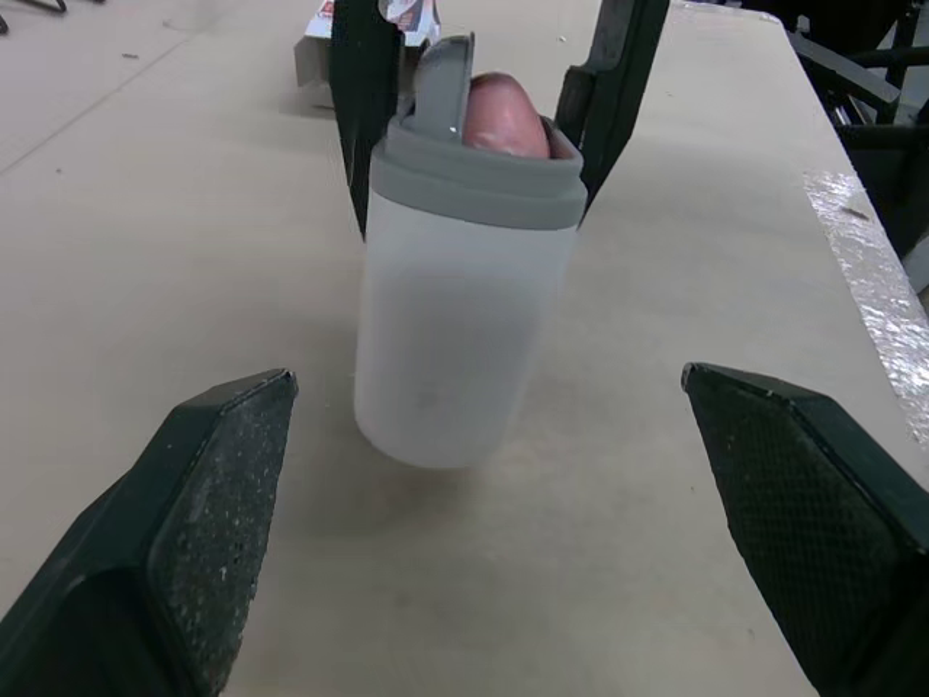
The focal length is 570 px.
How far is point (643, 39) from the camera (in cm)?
12.9
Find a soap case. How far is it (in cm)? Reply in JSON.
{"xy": [457, 289], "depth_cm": 11.7}
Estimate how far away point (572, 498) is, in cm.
16.1
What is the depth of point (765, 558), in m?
0.08
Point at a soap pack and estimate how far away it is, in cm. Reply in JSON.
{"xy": [312, 57], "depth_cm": 28.1}
